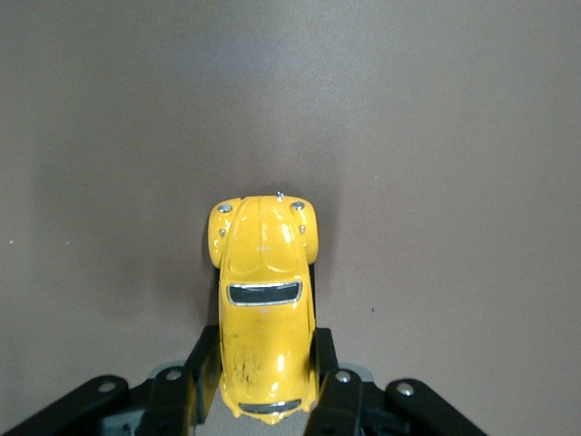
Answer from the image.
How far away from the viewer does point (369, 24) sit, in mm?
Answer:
170
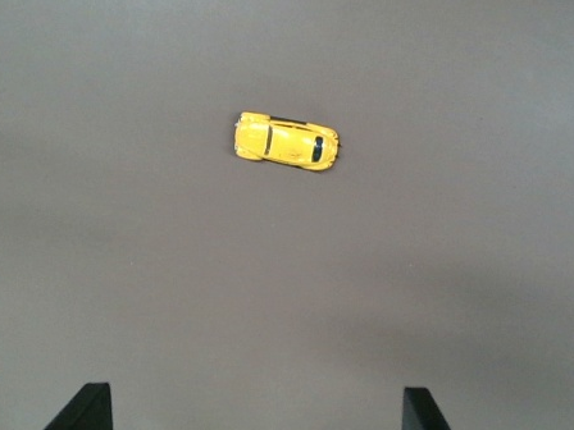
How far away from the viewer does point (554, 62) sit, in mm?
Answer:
496
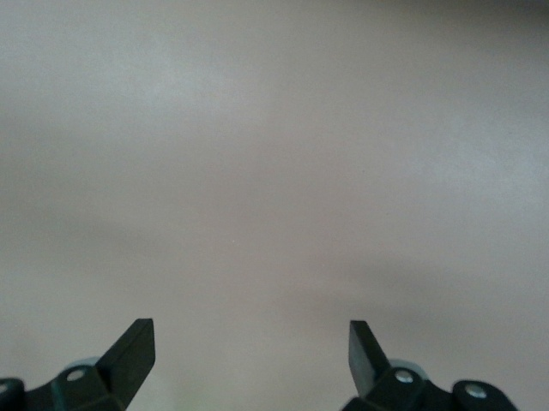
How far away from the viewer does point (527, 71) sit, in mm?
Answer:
515
